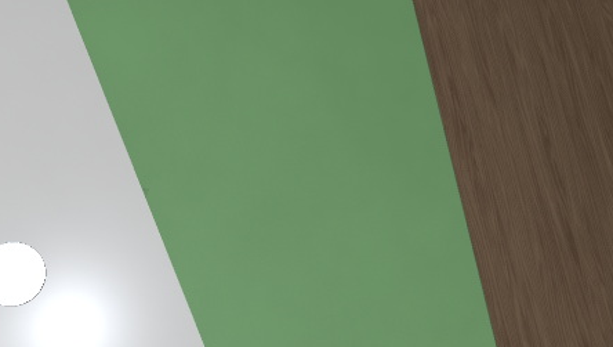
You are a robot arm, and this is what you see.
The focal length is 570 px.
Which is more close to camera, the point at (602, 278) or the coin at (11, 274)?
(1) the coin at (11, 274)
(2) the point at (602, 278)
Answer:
1
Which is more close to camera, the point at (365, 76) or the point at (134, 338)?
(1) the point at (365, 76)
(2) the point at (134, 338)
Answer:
2
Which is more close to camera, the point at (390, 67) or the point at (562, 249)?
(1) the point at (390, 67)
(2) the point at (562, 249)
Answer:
1
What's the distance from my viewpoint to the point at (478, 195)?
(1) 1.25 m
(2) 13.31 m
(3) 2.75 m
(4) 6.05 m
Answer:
1
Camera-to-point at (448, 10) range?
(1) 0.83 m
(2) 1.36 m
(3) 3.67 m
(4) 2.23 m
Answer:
2
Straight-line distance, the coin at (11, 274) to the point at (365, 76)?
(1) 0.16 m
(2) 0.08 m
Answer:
1
